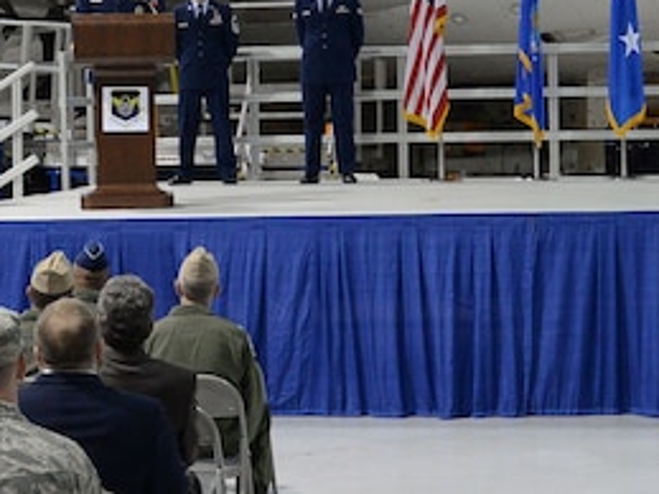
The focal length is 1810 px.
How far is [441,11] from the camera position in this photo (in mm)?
10205

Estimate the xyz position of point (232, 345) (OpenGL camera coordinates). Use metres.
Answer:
(-0.30, -0.30, -5.60)

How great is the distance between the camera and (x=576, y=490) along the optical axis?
21.6 ft

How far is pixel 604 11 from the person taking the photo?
10770 millimetres

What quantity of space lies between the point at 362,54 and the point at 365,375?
3221 mm

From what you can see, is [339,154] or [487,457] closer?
[487,457]

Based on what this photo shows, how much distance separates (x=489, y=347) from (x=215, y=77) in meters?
2.62

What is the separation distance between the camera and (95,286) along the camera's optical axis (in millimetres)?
6290

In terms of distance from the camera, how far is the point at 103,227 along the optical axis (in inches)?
328

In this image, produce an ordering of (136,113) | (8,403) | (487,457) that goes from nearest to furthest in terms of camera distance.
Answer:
(8,403), (487,457), (136,113)

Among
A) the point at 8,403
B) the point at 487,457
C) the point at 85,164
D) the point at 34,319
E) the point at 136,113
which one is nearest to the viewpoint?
the point at 8,403

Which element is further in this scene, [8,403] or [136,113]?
[136,113]

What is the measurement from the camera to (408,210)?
328 inches

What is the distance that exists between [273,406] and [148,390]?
12.4 ft

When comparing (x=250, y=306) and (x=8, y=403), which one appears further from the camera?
(x=250, y=306)

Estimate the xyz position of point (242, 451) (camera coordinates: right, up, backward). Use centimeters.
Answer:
(-26, -60, -540)

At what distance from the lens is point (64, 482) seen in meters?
3.35

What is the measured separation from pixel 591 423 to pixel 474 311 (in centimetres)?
72

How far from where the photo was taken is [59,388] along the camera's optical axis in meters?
4.06

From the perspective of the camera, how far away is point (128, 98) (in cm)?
880

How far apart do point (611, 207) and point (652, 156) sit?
546cm

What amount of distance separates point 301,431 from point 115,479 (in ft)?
13.3

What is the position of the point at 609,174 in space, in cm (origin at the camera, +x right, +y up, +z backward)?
(190, 49, -1227)
